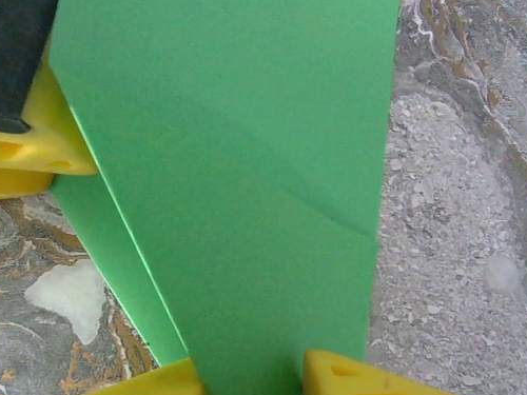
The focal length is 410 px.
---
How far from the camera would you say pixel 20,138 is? approx. 0.067 metres
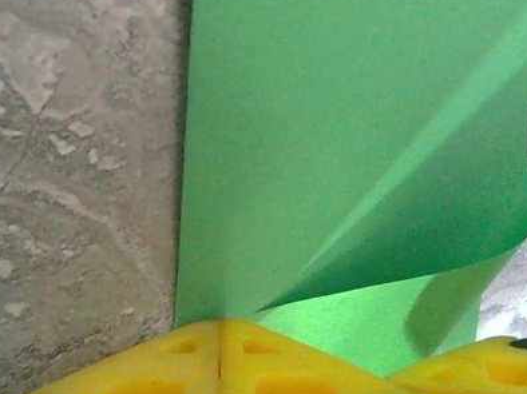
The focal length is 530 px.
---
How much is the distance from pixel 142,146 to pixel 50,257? approx. 0.019 metres
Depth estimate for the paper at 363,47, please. approx. 0.084 metres
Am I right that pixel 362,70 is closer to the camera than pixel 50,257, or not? no
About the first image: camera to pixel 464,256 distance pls approx. 0.128 metres
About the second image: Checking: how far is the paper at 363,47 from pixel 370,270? approx. 0.053 metres
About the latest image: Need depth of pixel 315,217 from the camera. approx. 0.096 metres
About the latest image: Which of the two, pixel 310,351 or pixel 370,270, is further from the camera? pixel 370,270
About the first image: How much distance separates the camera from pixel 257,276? approx. 0.087 metres
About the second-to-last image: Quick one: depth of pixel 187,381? approx. 0.075 metres
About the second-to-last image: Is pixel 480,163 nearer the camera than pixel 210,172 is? no
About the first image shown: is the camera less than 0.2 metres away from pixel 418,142 yes
